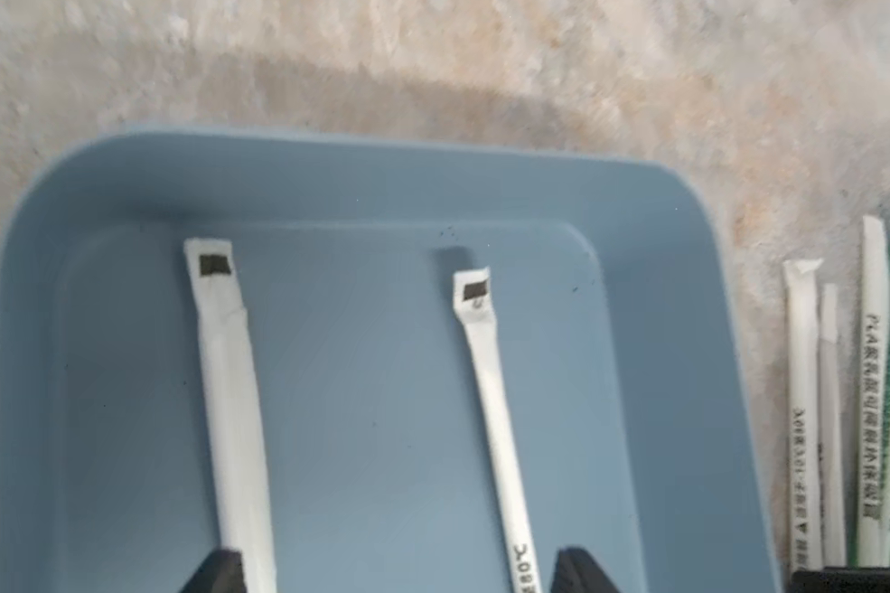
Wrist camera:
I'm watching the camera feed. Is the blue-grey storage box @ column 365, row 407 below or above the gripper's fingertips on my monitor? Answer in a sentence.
In the shot, the blue-grey storage box @ column 365, row 407 is above the gripper's fingertips.

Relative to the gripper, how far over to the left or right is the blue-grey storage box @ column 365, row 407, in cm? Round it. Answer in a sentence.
To be in line with the blue-grey storage box @ column 365, row 407, the fingertips should slide 1cm to the left.

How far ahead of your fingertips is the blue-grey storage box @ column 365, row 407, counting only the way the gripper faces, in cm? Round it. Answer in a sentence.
For the fingertips to be even with the blue-grey storage box @ column 365, row 407, the arm must advance 5cm.

